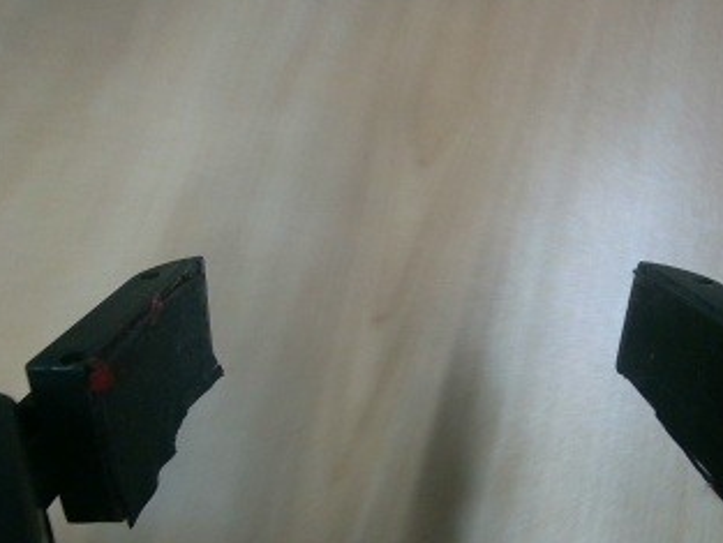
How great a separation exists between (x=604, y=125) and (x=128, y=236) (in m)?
0.176

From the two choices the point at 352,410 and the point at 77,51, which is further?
the point at 77,51

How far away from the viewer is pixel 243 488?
154 millimetres

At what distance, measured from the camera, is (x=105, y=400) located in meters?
0.062

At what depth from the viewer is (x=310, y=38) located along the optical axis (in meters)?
0.200

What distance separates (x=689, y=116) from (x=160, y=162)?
19.4 centimetres

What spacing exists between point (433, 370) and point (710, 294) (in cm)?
9.3

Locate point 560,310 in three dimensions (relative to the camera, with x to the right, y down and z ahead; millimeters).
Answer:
(64, 13, 161)

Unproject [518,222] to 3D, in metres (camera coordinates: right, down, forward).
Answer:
(0.054, -0.017, 0.171)

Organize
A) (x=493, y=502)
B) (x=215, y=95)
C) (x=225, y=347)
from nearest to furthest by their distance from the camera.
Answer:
(x=493, y=502)
(x=225, y=347)
(x=215, y=95)

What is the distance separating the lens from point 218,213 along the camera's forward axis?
7.14 inches

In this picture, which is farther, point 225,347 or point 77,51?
point 77,51

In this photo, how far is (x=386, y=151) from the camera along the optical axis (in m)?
0.183

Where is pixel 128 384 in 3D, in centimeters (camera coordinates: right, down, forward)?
(-3.1, 1.5, 6.7)

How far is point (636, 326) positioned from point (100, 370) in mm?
86

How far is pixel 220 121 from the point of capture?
19.3 cm

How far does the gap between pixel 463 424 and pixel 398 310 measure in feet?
0.134

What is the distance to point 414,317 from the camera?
164 mm

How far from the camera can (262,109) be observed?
192mm

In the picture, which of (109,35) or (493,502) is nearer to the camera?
(493,502)

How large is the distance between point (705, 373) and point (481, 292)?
0.306 feet

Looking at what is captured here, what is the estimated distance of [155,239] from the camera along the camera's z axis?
0.180 metres

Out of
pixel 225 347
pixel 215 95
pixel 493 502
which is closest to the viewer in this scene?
pixel 493 502
